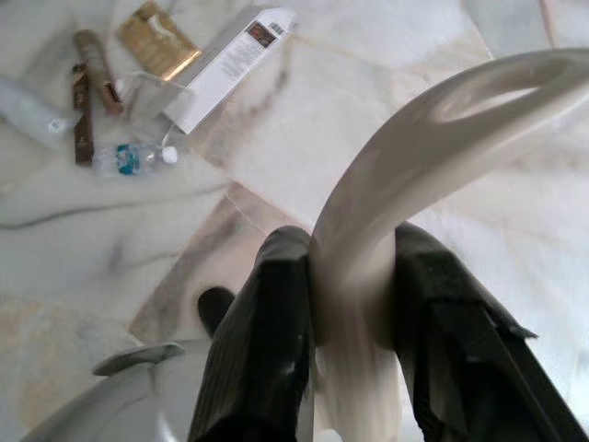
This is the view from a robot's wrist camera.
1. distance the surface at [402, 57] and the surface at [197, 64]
roughly 14.5 inches
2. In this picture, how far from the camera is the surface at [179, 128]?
roughly 25.2 inches
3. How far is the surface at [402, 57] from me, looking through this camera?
roughly 26.7 inches
